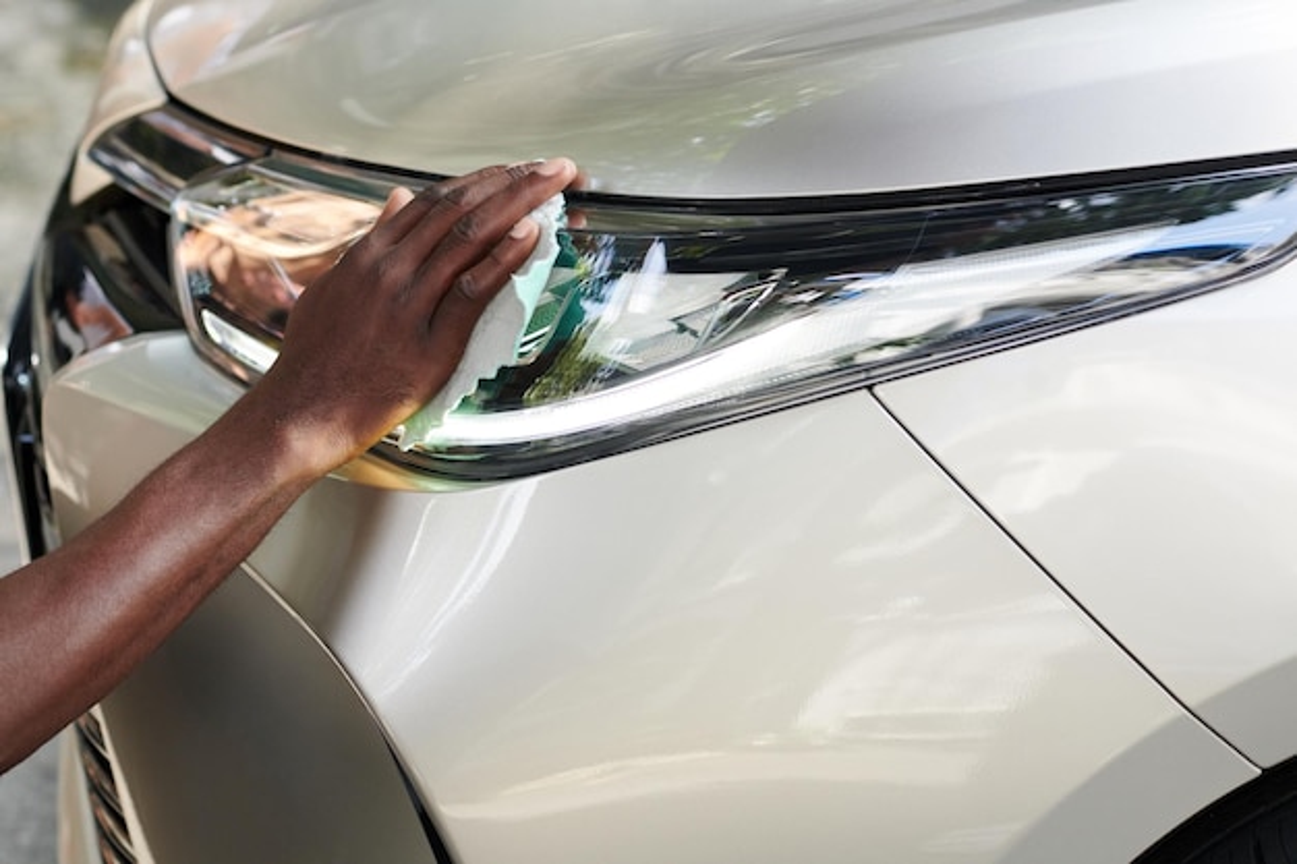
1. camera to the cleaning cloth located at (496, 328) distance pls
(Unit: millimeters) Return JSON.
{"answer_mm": 1121}
